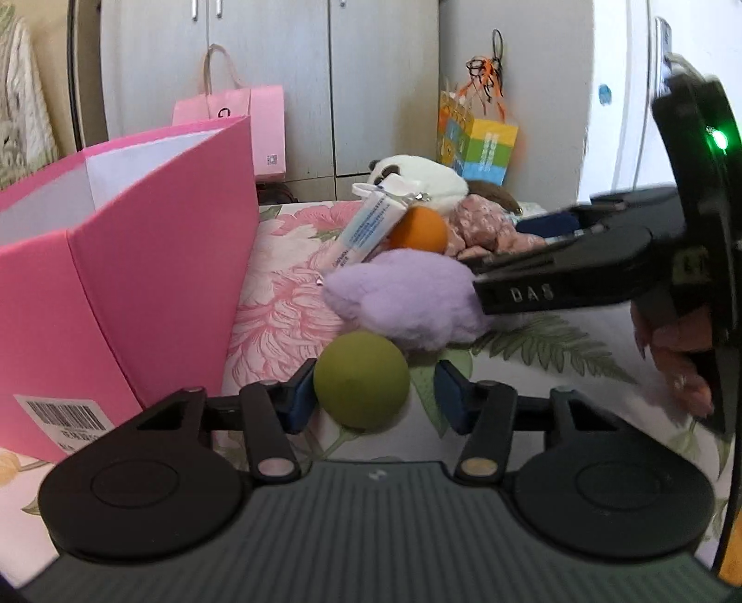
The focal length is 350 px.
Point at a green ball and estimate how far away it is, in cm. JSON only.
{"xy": [361, 373], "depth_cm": 11.6}
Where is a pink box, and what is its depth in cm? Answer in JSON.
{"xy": [127, 243], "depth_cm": 7.8}
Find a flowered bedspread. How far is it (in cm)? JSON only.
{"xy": [585, 350], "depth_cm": 17.9}
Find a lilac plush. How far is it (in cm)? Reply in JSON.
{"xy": [413, 298], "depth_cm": 15.1}
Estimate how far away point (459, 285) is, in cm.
17.0
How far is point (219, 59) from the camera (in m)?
0.739
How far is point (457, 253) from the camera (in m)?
0.235
